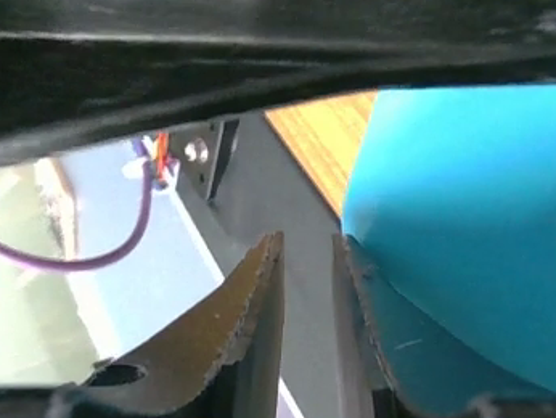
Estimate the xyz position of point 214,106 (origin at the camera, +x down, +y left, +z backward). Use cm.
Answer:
(-1.0, 0.6, -6.3)

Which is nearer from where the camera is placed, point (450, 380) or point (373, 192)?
point (450, 380)

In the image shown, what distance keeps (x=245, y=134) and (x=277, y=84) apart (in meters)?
0.29

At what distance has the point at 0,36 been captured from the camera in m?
0.06

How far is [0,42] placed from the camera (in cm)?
6.3

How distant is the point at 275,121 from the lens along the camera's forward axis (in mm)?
317

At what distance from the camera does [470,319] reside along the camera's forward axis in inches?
4.87

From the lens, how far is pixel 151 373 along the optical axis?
2.91 inches

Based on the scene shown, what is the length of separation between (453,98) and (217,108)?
6.8 cm

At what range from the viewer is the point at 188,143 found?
0.40 meters

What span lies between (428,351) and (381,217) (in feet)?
0.19

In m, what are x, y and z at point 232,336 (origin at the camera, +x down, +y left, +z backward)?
(0.018, 0.006, -0.088)

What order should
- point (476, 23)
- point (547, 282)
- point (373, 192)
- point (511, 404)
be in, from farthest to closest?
point (373, 192) > point (547, 282) > point (476, 23) > point (511, 404)

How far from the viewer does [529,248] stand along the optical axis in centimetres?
11.2

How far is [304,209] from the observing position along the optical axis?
12.14 inches

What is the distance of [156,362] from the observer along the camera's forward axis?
7.8 centimetres

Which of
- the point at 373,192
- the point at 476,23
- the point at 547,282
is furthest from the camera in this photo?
the point at 373,192

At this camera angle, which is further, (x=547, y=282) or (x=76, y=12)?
(x=547, y=282)

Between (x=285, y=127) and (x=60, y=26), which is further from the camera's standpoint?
(x=285, y=127)

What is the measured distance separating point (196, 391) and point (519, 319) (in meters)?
0.07

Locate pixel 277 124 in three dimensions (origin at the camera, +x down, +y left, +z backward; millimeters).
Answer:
(-42, 0, -316)

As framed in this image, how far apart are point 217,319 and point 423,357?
3.2cm

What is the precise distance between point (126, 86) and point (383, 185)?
0.269 ft
